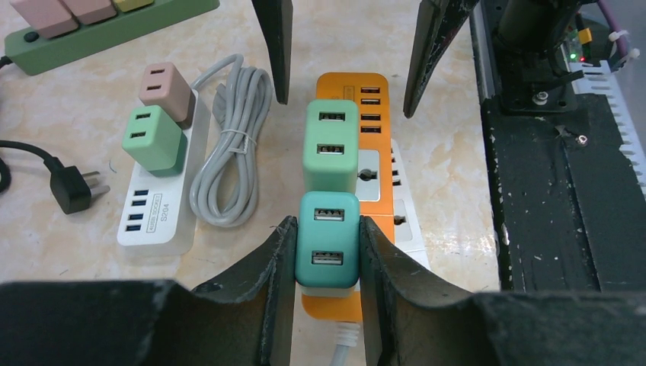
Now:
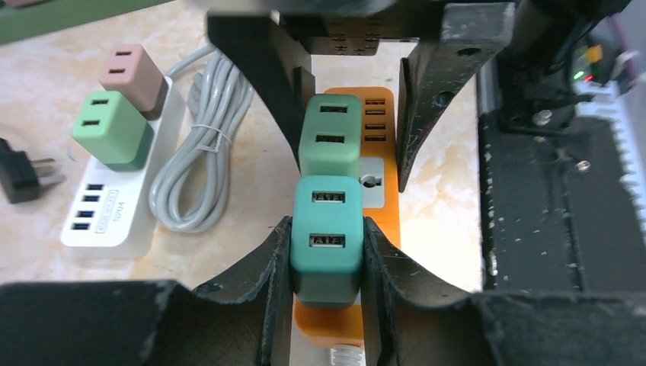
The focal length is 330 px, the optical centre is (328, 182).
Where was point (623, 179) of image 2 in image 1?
[620, 149]
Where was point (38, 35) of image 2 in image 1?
[69, 62]
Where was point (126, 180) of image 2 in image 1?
[168, 184]
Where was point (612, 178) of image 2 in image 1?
[609, 148]
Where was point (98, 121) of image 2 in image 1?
[144, 133]
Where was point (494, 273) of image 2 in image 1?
[507, 243]
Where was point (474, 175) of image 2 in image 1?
[481, 156]
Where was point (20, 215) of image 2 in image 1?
[75, 223]
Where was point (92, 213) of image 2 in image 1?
[142, 216]
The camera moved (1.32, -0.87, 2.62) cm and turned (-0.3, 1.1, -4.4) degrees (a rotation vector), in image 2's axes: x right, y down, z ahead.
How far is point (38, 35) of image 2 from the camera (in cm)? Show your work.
Same point in image 1: (69, 62)
Lens distortion: small
Corrected for the turn = (69, 62) rotated by (0.3, -1.1, 4.4) degrees = (68, 38)
Shift in x = 68 - 38 = 30 px
Pixels from centre = 68 - 328 = -260 px
Depth = (focal length * move right - pixels from centre * move ahead) / shift = (330 * 1.32 - (-260) * 2.62) / 30 = (435.6 - (-681.2)) / 30 = 1116.8 / 30 = 37.2 cm
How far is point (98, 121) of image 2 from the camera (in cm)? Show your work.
Same point in image 1: (144, 133)
Lens distortion: small
Corrected for the turn = (144, 133) rotated by (0.3, -1.1, 4.4) degrees = (140, 116)
Shift in x = 140 - 98 = 42 px
Pixels from centre = 140 - 328 = -188 px
Depth = (focal length * move right - pixels from centre * move ahead) / shift = (330 * 1.32 - (-188) * 2.62) / 42 = (435.6 - (-492.56)) / 42 = 928.16 / 42 = 22.1 cm
